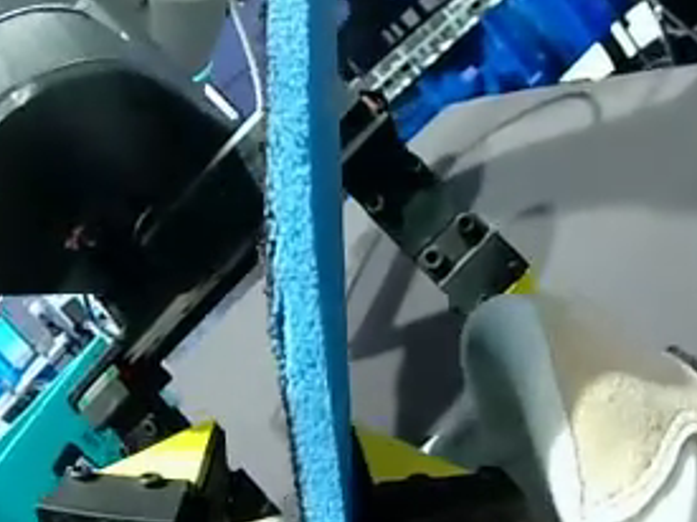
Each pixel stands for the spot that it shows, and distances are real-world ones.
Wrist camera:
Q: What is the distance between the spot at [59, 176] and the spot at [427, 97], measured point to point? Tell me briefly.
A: Somewhere around 247.3 cm.
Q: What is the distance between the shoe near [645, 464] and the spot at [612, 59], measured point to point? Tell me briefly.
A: Somewhere around 287.3 cm.
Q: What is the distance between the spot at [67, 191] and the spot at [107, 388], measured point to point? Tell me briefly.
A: Somewhere around 7.9 cm.
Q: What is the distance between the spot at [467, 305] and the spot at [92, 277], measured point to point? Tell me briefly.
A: Somewhere around 10.1 cm.
